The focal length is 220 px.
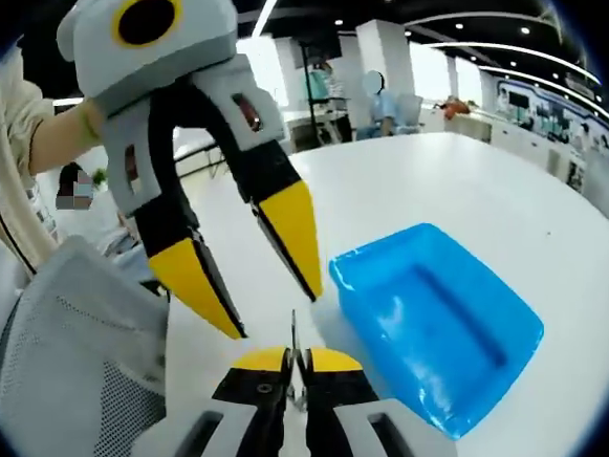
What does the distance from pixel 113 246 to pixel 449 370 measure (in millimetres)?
1121

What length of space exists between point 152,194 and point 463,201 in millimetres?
435

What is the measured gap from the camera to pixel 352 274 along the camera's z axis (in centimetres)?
19.3

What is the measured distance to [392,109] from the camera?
1.786 metres

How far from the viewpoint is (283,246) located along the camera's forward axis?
0.081 metres

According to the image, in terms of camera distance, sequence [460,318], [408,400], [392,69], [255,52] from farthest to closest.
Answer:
1. [255,52]
2. [392,69]
3. [460,318]
4. [408,400]

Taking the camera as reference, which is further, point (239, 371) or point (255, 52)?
point (255, 52)

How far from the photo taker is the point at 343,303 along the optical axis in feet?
0.602

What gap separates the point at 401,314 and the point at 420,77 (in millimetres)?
5383

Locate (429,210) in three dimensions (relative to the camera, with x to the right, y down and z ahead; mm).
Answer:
(204, -32, 321)

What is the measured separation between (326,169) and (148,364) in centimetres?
52.4

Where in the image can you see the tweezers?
[295,329]

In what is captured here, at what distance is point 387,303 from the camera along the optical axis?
0.637ft

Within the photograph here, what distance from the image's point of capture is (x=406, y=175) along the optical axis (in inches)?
17.54

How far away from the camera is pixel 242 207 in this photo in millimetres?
427

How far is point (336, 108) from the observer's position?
2.192m

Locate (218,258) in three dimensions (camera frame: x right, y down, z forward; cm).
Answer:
(-12.3, 4.2, 30.0)

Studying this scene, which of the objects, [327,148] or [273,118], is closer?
[273,118]
